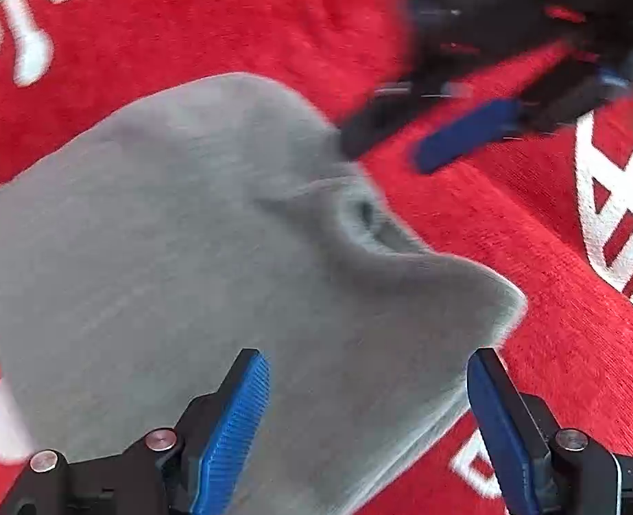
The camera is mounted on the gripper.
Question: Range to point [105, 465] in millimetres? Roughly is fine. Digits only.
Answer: 73

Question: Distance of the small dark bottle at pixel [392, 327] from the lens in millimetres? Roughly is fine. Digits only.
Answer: not found

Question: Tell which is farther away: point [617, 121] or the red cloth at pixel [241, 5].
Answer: red cloth at pixel [241, 5]

